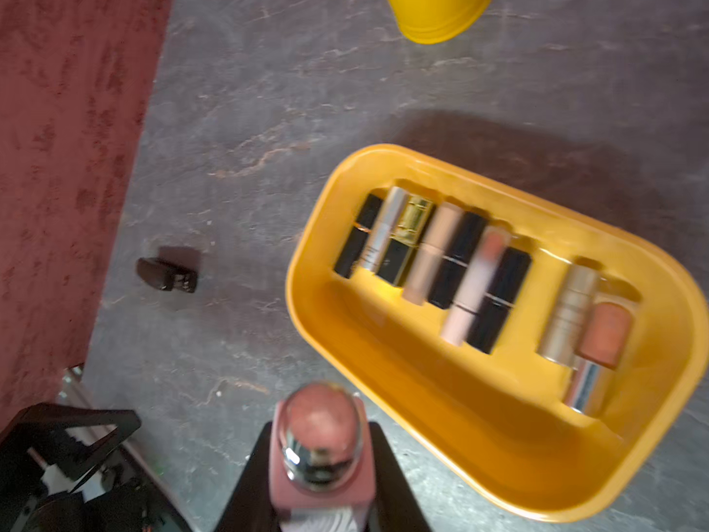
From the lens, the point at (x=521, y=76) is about 11.2 in away.
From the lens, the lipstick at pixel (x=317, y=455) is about 2.3 in away.
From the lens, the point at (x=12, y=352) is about 20.1 in away.
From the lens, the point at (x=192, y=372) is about 16.9 in away.
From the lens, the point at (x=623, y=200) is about 9.9 in away.
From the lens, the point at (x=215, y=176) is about 17.4 in away.
